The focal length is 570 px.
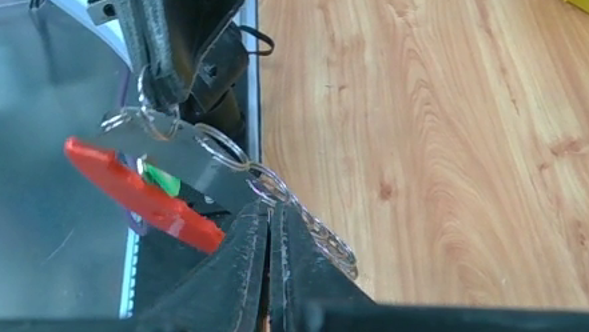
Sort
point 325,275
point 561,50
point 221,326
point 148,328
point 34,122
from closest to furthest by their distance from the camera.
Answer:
1. point 148,328
2. point 221,326
3. point 325,275
4. point 561,50
5. point 34,122

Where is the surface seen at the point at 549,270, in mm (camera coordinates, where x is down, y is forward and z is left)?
(85, 476, -207)

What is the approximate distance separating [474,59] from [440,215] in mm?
183

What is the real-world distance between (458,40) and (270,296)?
22.43 inches

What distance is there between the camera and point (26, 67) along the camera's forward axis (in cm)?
69.0

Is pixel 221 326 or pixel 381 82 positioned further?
pixel 381 82

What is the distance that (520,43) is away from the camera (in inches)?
23.47

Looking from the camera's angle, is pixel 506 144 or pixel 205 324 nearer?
pixel 205 324

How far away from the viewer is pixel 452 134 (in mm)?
555

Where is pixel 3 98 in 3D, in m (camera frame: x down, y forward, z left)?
(-0.082, 0.668, 0.349)

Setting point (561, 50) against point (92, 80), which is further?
point (92, 80)

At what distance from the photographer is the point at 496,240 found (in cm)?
49.5

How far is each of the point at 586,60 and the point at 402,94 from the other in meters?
0.18

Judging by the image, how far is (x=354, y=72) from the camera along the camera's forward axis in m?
0.61

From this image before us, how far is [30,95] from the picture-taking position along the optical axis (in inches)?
26.11

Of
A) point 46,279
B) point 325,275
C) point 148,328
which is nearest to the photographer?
point 148,328

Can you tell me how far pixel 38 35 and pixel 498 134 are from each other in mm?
566

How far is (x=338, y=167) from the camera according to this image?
55.4 cm

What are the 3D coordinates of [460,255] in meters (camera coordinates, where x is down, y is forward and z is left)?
(0.076, 0.494, -0.140)

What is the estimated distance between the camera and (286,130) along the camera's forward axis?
58.6 centimetres

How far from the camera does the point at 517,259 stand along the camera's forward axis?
484mm

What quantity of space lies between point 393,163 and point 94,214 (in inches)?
11.74

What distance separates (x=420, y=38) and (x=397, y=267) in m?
0.26
